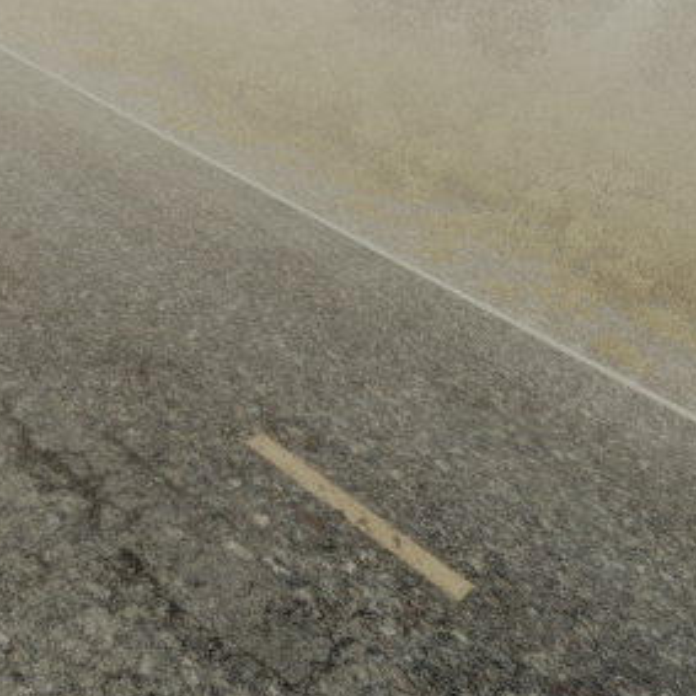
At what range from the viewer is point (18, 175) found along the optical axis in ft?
24.8

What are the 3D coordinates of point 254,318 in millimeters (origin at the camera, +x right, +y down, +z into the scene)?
(-800, -252, 6464)

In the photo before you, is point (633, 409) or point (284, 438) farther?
point (633, 409)

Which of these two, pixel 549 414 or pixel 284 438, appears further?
pixel 549 414

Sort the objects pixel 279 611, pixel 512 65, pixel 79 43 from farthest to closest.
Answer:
1. pixel 512 65
2. pixel 79 43
3. pixel 279 611

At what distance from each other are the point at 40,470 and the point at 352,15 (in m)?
17.9

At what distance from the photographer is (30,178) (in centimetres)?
757

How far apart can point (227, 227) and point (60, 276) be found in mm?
2123

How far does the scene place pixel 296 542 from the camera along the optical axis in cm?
453

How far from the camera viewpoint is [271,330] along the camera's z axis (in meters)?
6.38

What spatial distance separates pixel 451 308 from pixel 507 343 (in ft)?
2.15

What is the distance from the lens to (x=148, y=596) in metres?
3.95

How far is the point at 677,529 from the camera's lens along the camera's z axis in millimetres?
5651

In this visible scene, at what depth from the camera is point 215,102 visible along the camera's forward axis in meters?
11.8

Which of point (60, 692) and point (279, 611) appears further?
point (279, 611)

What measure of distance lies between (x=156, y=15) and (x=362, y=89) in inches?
173

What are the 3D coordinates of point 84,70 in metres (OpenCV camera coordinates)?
(-4.15, -4.36, 11.85)

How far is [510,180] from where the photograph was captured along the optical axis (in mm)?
11992

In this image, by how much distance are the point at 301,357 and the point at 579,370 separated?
275 cm

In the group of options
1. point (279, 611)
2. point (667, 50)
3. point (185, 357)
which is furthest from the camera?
point (667, 50)

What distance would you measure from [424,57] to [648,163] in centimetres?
593

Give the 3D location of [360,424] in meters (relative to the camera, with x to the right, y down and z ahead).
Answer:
(0.06, 0.53, 5.63)

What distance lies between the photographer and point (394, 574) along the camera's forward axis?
4.53m
